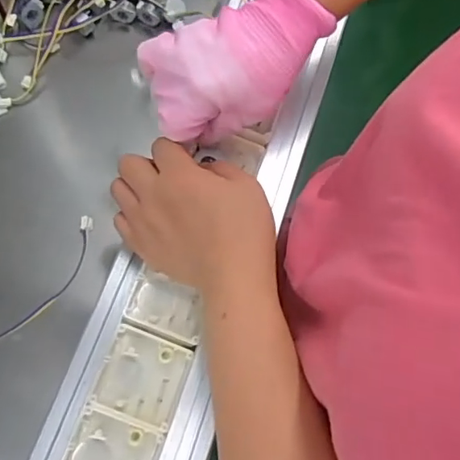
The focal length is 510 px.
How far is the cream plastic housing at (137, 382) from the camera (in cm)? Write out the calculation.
Edge pixels: (160, 338), (128, 416)
Real span ≈ 5.3 cm
Apparent span = sqrt((160 - 128)^2 + (416 - 338)^2) = 84 px
Distance = focal length * real span / apparent span = 510 * 5.3 / 84 = 32.2 cm
